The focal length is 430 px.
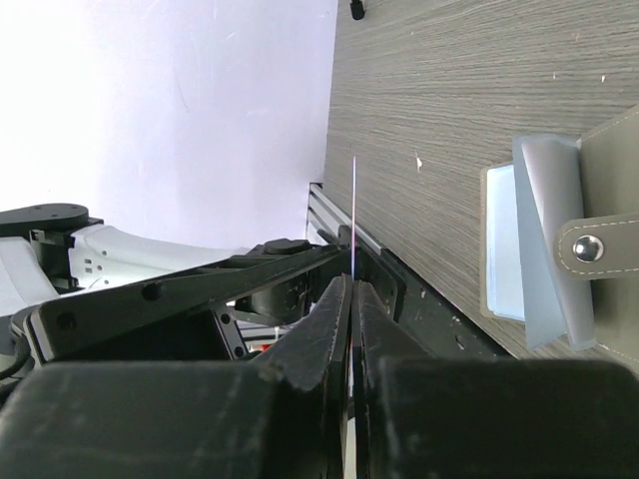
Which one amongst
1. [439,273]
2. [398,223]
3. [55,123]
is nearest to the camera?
[439,273]

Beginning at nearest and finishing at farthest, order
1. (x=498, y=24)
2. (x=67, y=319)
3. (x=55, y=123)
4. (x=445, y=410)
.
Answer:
(x=445, y=410), (x=67, y=319), (x=498, y=24), (x=55, y=123)

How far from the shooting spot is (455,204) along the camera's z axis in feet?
1.102

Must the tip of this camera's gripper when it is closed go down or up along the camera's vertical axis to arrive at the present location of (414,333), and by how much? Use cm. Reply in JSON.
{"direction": "down", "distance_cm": 7.2}

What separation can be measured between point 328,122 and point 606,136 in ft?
1.761

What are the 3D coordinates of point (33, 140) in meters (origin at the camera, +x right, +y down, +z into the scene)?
(-0.407, -0.142, 0.653)

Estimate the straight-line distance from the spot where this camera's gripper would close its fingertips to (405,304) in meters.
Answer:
0.287

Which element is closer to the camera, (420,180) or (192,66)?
(420,180)

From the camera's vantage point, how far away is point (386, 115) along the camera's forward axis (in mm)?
464

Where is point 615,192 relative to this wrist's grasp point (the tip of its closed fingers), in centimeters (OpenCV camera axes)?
(11.0, -3.7, 1.6)

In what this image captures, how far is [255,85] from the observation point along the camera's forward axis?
2.305 feet

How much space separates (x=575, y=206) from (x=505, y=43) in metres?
0.149

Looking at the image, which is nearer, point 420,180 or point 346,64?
point 420,180

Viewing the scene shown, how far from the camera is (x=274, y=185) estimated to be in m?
0.765

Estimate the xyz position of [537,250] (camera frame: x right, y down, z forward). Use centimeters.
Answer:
(9.7, 0.5, 18.2)

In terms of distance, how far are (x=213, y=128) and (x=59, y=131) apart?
0.213m

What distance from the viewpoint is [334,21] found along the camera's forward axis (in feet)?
2.201

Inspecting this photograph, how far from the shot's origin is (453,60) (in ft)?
1.105

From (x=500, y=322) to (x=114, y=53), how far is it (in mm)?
636

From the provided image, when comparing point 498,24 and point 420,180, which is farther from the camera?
point 420,180

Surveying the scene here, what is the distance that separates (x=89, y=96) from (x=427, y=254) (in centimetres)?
55.2

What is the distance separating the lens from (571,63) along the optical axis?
22.4 cm

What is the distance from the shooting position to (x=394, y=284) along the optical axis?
1.401 ft

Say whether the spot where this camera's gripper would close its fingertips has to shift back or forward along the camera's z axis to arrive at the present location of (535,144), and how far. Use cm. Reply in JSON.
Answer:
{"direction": "forward", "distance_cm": 3.4}

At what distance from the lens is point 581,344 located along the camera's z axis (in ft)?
0.568

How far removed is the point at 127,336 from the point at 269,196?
1.945 feet

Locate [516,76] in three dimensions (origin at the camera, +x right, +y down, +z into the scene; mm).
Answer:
(127, -105, 267)
